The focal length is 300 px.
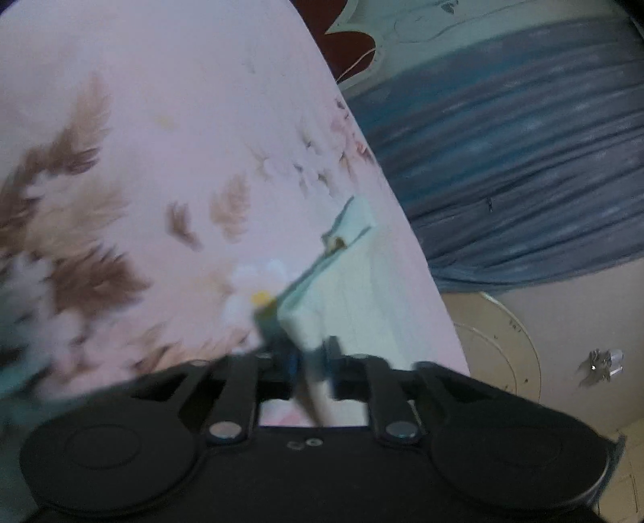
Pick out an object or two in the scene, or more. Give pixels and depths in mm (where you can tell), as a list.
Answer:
- bedsheet (161, 121): 111 mm
- cream cloth (354, 290)

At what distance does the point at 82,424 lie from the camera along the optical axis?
0.05 m

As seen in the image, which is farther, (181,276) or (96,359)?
(181,276)

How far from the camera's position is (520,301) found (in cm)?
150.7

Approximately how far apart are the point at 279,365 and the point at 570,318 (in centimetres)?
211.7

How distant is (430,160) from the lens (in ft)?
4.63

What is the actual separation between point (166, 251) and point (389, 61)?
176.1 centimetres

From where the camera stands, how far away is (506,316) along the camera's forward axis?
1545 mm

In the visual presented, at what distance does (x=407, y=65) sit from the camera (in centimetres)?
130.6

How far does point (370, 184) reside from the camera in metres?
0.39

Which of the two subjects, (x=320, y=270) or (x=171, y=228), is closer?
(x=171, y=228)

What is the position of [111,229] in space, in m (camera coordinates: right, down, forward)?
(-0.066, -0.014, 0.080)

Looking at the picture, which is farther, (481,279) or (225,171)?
(481,279)

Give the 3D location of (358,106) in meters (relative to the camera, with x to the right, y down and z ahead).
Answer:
(0.236, -0.906, 1.442)

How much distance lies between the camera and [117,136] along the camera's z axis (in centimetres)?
8.8

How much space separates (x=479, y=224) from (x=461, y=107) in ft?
2.10

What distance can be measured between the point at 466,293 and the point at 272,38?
1671 mm

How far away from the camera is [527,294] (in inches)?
58.09
